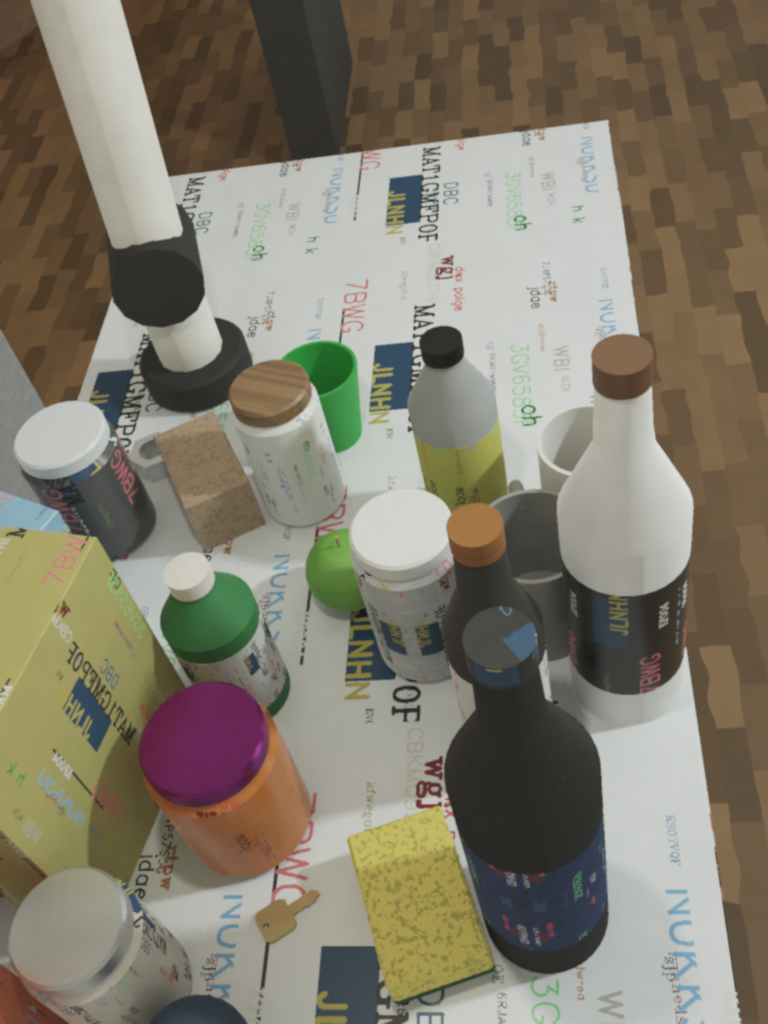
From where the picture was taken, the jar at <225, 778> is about 63cm away.
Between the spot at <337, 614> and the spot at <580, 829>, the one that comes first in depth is the spot at <580, 829>.
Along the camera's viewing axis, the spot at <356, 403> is 92cm out.
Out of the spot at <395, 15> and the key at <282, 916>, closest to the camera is the key at <282, 916>.
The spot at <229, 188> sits 126cm from the camera.
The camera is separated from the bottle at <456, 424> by 76cm.
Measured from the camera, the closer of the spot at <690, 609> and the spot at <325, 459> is the spot at <325, 459>.
